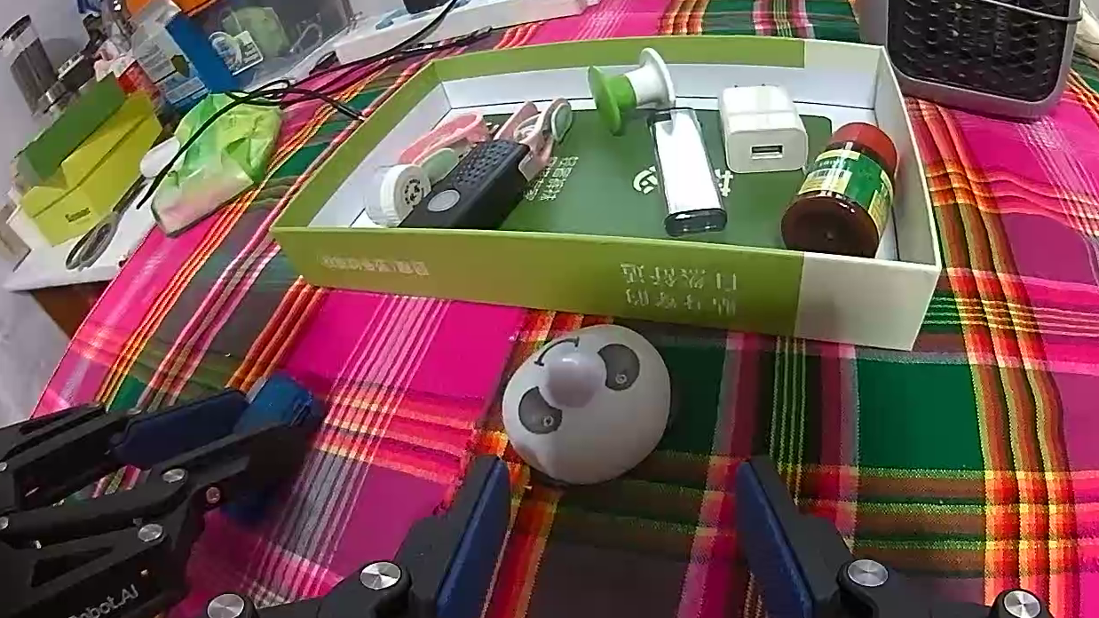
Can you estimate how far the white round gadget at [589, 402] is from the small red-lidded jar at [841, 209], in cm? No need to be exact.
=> 9cm
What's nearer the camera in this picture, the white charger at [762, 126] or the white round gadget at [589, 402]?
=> The white round gadget is nearer.
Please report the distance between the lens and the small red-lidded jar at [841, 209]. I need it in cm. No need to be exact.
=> 15cm or so.
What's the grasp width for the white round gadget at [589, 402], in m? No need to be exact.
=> Around 0.04m across.
